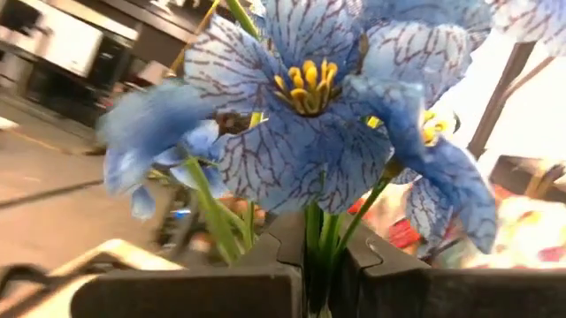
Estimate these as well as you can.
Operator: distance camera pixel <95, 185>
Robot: 3352 millimetres
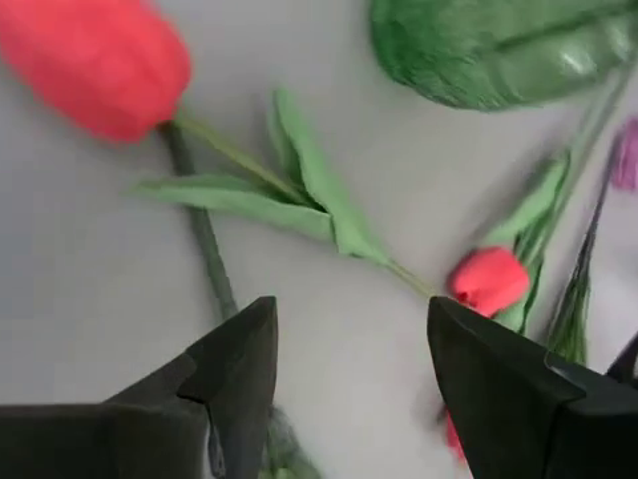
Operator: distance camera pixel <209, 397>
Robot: 60 millimetres
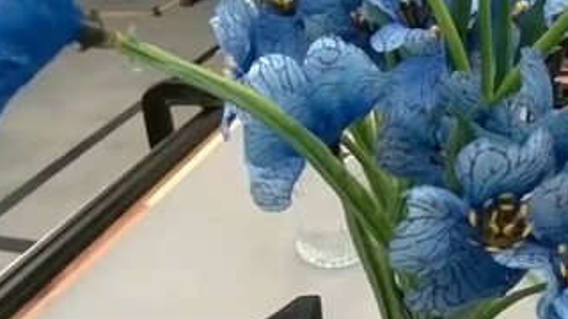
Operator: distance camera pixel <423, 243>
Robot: 100 millimetres
